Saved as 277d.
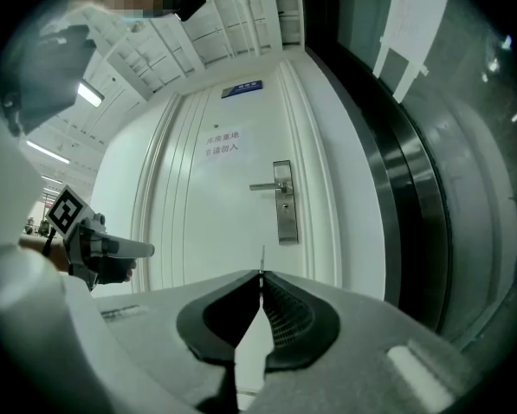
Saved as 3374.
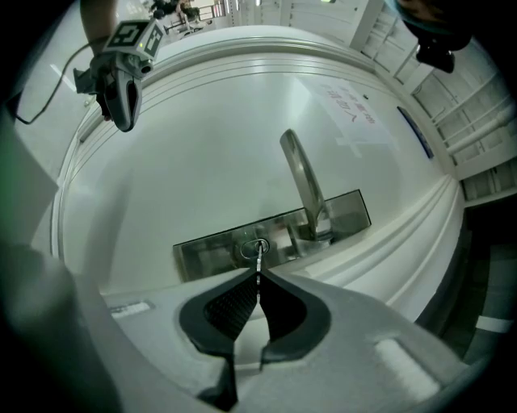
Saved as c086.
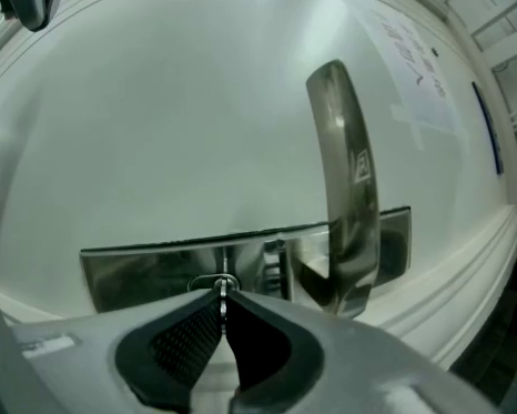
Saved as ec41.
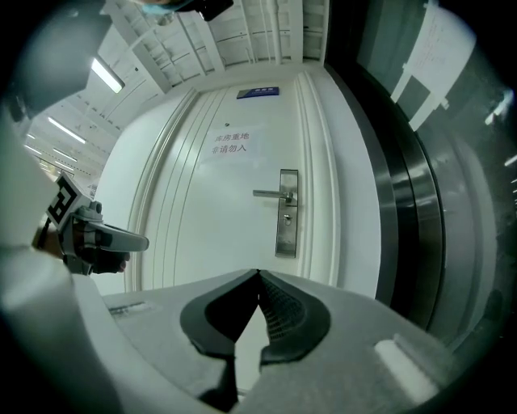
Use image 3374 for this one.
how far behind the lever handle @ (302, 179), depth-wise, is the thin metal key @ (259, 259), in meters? 0.029 meters
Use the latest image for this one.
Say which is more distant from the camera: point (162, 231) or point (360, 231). Point (162, 231)
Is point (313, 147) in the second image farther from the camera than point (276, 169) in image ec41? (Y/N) N
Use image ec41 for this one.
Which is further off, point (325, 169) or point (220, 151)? Point (220, 151)
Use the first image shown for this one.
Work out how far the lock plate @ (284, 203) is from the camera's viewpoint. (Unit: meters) 0.482 meters
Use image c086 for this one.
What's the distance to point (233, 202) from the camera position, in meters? 0.128 meters
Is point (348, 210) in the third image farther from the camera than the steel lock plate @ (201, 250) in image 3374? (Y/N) N
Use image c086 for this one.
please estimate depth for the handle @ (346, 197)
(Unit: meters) 0.075 meters
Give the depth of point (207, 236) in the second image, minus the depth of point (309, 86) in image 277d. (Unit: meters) -0.394 meters
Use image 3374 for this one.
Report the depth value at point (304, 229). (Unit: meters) 0.167 meters
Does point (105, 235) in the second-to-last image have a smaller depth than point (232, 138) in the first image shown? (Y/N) Y
